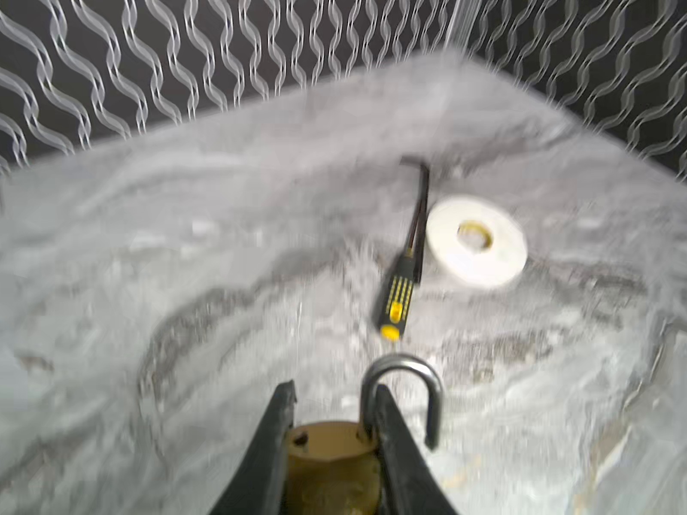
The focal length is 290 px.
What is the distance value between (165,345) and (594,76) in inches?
30.17

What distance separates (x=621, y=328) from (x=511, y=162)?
24.7 cm

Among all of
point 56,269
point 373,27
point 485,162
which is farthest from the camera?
point 373,27

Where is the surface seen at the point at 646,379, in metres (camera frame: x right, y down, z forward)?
(0.287, 0.107, 0.287)

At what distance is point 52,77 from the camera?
36.9 cm

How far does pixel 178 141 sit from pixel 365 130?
0.295 meters

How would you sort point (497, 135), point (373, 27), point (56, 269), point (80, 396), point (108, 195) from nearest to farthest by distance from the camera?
point (80, 396)
point (56, 269)
point (108, 195)
point (497, 135)
point (373, 27)

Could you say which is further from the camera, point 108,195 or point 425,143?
point 425,143

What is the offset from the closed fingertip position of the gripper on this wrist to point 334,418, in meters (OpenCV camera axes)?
(-0.005, 0.082, 0.156)

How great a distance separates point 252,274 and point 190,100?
0.354m

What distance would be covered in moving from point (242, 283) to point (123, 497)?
0.176 metres

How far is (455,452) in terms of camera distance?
9.72 inches

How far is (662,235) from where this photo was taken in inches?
15.02

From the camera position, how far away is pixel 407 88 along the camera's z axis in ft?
1.801

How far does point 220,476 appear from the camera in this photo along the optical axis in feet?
0.749

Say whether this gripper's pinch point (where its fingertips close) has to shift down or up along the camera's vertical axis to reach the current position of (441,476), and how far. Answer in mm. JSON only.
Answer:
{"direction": "down", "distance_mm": 115}

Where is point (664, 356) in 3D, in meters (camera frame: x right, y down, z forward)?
(0.318, 0.091, 0.299)

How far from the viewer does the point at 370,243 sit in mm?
350

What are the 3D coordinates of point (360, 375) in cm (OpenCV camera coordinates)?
(1.6, 10.1, 27.2)

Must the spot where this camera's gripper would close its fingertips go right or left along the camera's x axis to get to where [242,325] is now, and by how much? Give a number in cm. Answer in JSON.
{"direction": "left", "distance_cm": 9.8}

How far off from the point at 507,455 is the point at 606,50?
62.1 cm

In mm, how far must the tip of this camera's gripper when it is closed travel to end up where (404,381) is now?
194

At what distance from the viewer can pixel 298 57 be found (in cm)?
53.0

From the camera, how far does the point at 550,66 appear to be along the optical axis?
56.3 cm

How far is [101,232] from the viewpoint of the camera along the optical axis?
33.5 cm

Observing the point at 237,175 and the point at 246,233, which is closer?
the point at 246,233

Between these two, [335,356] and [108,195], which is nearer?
[335,356]
